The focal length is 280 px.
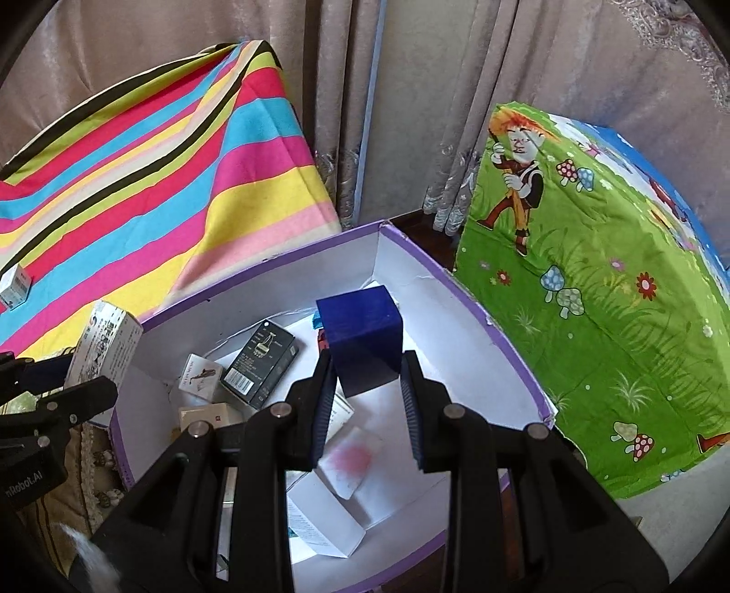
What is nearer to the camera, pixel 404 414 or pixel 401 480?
pixel 401 480

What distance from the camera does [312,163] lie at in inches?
10.66

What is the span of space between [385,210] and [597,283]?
2.513 feet

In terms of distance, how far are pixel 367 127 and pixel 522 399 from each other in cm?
67.6

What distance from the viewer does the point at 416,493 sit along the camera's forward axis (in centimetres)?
21.6

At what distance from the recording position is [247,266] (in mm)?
217

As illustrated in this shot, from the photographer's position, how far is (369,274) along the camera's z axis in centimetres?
32.2

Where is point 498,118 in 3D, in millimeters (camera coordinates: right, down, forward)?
(206, -265, 359)

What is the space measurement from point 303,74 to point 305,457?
65.5 centimetres

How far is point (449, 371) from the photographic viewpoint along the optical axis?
279 millimetres

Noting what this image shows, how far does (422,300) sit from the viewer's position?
0.906 feet

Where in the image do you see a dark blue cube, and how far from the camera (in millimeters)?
(362, 337), 94 millimeters

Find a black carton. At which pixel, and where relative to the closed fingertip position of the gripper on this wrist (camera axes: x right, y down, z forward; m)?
(263,362), offset (-0.101, 0.037, 0.114)

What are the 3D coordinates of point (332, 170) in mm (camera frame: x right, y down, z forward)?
(-95, -290, 675)

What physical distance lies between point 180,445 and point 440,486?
0.247 metres

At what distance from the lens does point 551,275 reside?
1.271ft

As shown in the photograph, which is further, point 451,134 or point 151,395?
point 451,134

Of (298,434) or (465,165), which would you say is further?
(465,165)

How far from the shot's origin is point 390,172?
0.841 meters
